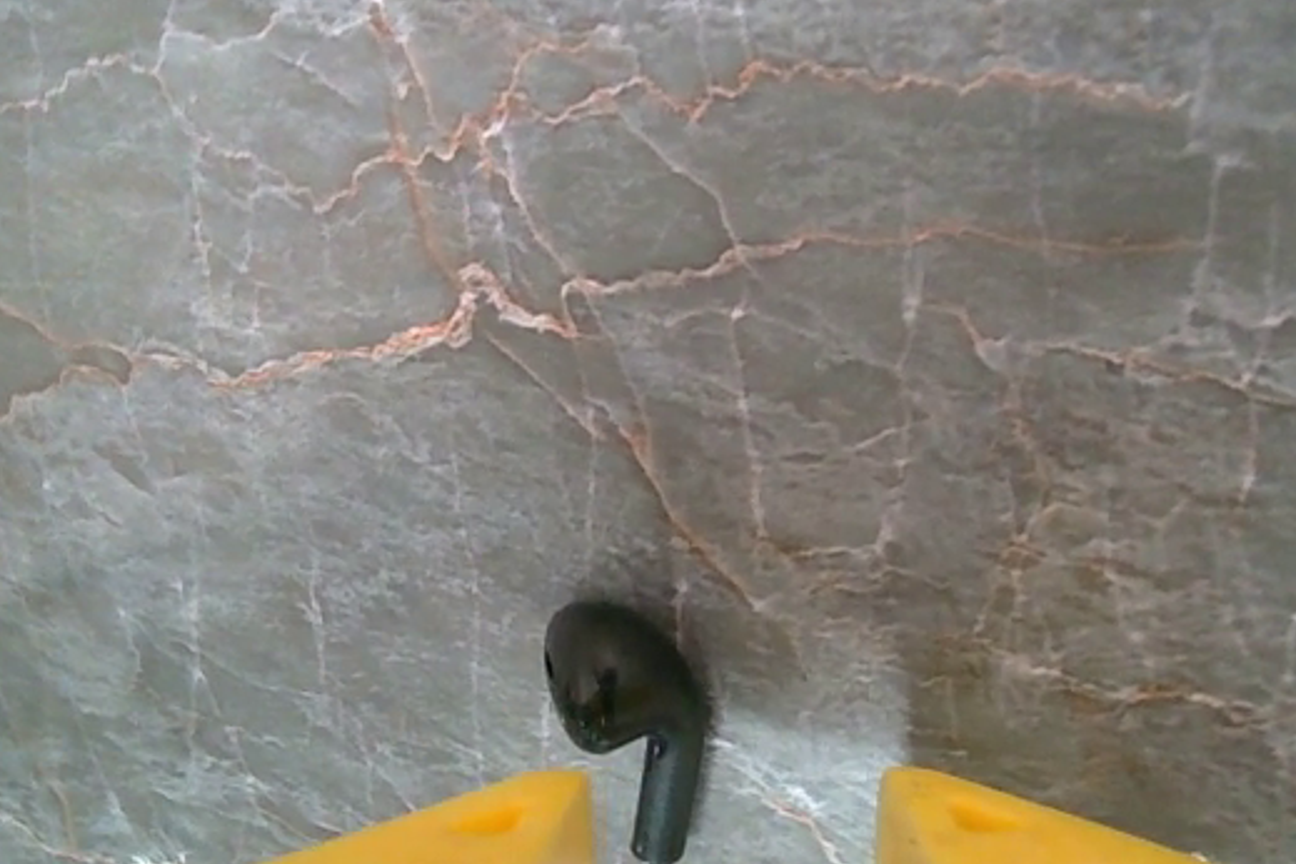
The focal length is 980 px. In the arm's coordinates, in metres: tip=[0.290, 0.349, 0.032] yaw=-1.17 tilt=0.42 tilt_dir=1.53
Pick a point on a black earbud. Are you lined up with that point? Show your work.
Black earbud: pixel (625, 687)
Going straight down, the gripper lands at: (781, 739)
Gap right in the image ≈ -0.014 m
Gap up in the image ≈ 0.008 m
Image right, in the arm's axes = (cos(yaw), sin(yaw)) = (cos(-1.17), sin(-1.17)) = (0.390, -0.921)
Image up, in the arm's axes = (-sin(yaw), cos(yaw)) = (0.921, 0.390)
Move = gap right * image right + gap up * image up = -0.014 * (0.390, -0.921) + 0.008 * (0.921, 0.390) = (0.002, 0.016) m
Target = tip + move = (0.290, 0.349) + (0.002, 0.016) = (0.292, 0.365) m
Length of the move = sqrt(0.002^2 + 0.016^2) = 0.016 m
Lined up (within 0.02 m)? 0.016 < 0.02, so yes
